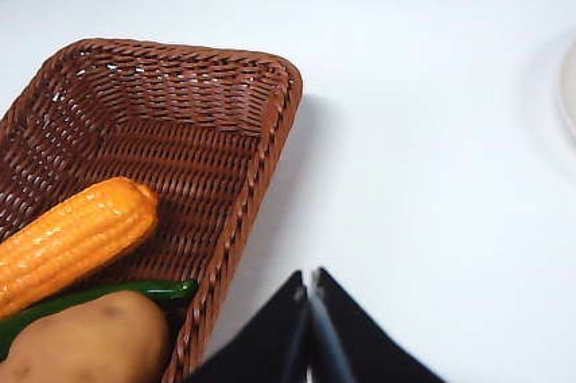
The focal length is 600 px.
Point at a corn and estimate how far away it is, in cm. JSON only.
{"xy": [101, 223], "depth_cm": 35.1}
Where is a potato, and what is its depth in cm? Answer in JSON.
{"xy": [101, 348], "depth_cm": 29.1}
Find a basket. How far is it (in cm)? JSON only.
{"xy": [190, 122], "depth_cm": 45.9}
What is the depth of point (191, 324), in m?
0.298
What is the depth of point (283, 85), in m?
0.399
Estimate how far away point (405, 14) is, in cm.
53.4
